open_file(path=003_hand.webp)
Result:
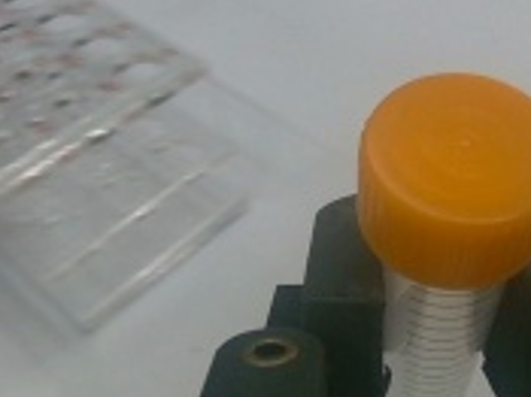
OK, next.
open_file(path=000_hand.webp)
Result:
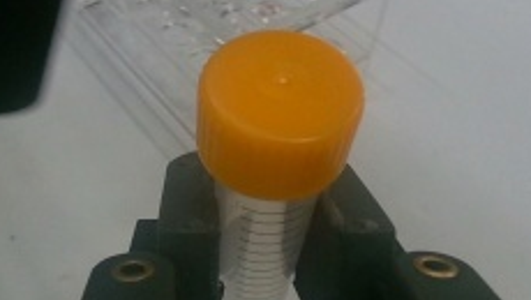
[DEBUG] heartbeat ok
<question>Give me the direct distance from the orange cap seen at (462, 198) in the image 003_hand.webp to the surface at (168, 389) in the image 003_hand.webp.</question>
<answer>18.9 cm</answer>
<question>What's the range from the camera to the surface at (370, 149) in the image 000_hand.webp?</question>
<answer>24.9 cm</answer>
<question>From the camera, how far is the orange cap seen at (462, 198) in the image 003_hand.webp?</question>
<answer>5.9 cm</answer>
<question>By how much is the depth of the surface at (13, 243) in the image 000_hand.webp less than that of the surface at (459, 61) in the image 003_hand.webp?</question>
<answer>12.0 cm</answer>
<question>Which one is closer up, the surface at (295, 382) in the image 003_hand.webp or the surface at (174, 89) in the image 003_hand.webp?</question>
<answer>the surface at (295, 382) in the image 003_hand.webp</answer>
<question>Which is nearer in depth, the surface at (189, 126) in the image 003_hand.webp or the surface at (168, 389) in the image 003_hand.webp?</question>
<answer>the surface at (168, 389) in the image 003_hand.webp</answer>
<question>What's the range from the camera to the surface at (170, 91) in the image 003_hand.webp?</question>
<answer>22.4 cm</answer>
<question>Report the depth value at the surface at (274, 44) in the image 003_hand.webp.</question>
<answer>35.3 cm</answer>
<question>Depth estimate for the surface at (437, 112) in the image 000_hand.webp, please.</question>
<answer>26.7 cm</answer>
